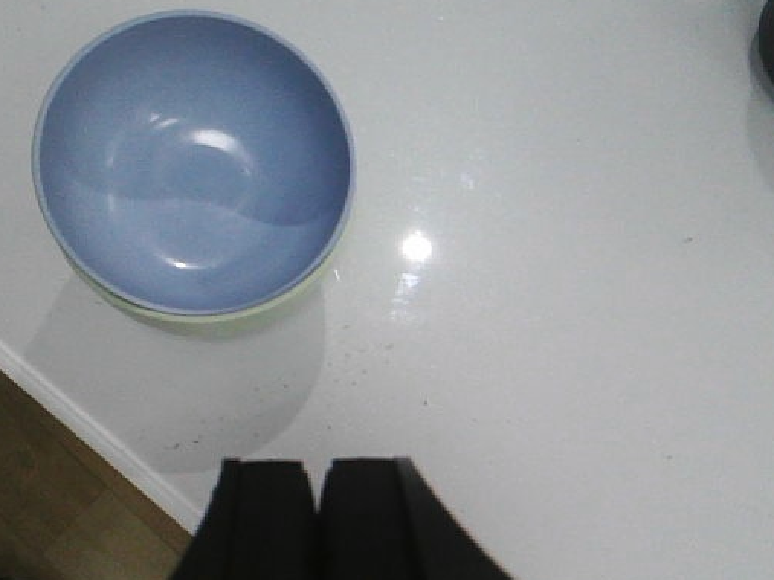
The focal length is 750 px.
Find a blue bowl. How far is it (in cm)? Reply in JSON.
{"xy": [194, 154], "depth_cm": 38.1}
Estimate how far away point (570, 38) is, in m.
0.459
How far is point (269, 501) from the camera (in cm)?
10.0
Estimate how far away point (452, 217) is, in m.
0.399
